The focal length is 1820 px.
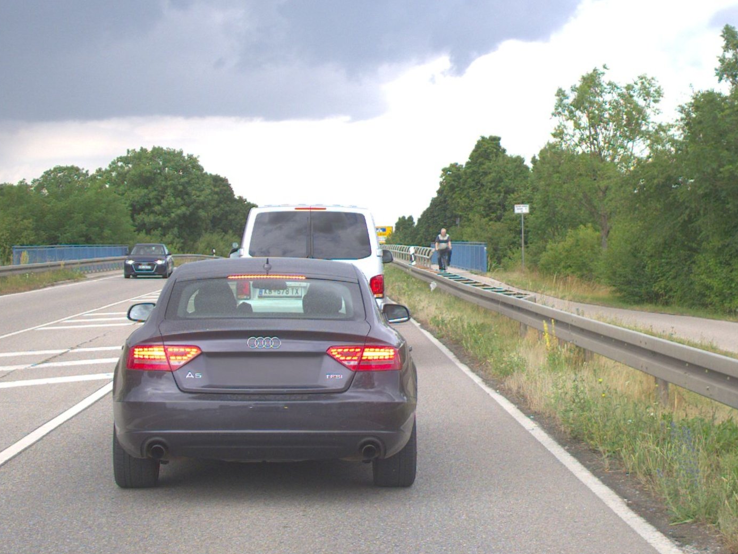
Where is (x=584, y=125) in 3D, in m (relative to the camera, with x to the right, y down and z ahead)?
(6.01, -4.18, 50.70)

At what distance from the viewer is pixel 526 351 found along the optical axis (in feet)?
69.7

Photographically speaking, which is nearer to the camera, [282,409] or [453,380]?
[282,409]

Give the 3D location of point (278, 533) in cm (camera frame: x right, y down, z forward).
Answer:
(-47, 132, 947)

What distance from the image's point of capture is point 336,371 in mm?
10205

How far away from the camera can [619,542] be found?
9.30 m

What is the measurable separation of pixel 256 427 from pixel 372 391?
0.69 metres

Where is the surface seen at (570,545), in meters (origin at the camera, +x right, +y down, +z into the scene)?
(1.02, 1.34, 9.14)

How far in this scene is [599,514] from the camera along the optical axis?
399 inches

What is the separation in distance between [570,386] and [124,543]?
22.3 feet

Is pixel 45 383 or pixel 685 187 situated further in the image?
pixel 685 187

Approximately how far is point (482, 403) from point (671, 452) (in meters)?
5.94

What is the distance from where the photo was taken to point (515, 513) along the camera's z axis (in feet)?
33.4

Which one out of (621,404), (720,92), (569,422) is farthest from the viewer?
(720,92)

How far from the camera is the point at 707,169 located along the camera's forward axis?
35.8 meters

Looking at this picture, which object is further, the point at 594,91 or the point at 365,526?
the point at 594,91

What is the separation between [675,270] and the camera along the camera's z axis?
43.0 m

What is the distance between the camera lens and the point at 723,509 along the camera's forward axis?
942 cm

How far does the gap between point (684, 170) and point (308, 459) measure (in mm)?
30919

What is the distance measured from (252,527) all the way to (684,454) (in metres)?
2.99

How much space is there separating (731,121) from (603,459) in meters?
23.5

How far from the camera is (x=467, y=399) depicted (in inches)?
693

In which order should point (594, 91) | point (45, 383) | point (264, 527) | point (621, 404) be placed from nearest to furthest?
point (264, 527) < point (621, 404) < point (45, 383) < point (594, 91)
